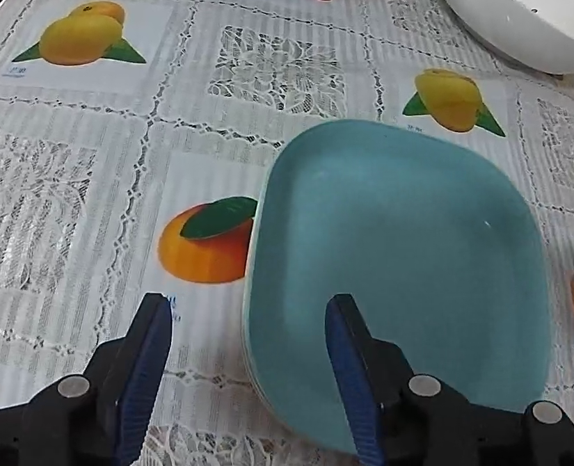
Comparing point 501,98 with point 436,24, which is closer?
point 501,98

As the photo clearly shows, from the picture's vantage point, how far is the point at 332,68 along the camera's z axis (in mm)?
257

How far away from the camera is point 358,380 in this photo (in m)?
0.090

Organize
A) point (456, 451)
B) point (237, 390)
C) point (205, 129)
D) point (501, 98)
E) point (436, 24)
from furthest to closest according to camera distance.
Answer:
point (436, 24), point (501, 98), point (205, 129), point (237, 390), point (456, 451)

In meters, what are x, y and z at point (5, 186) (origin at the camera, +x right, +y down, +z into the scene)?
(-0.140, -0.021, 0.180)

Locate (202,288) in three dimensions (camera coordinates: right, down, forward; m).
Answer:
(-0.037, 0.024, 0.184)

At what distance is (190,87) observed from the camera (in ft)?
0.745

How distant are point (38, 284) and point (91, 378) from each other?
0.111m

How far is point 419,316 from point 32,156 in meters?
0.206

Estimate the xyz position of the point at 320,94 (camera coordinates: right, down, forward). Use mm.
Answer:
(20, -81, 243)

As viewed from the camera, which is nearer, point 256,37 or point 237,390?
point 237,390

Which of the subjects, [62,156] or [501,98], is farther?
[501,98]

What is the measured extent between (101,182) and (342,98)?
14.5 centimetres

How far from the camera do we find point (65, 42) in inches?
8.81

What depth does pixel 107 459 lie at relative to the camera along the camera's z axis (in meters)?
0.064

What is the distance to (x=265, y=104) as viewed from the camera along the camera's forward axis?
0.761 ft

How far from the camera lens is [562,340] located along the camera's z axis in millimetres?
213

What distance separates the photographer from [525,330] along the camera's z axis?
0.177 metres

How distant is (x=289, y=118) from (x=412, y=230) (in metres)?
0.090

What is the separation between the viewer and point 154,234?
0.189 meters

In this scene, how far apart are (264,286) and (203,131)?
9.5 centimetres

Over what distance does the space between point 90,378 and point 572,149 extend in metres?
0.356

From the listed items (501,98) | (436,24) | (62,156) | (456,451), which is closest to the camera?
(456,451)
